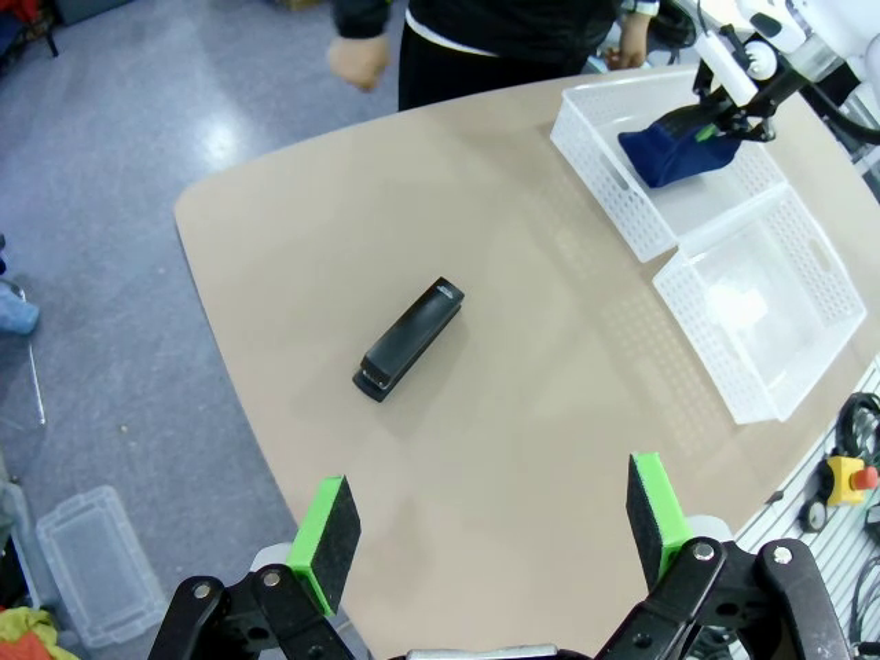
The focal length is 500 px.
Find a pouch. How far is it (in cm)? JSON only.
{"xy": [673, 154], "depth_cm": 49.2}
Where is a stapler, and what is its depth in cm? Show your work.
Location: (410, 340)
Edges: (362, 391), (453, 284)
Apparent size = √((453 − 362)² + (391 − 284)²) = 140 px
Real size ≈ 12.0 cm
Depth = focal length × real size / apparent size = 500 × 12.0 / 140 = 42.9 cm
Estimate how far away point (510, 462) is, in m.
0.430
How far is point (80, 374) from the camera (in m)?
1.203
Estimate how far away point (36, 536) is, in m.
0.998
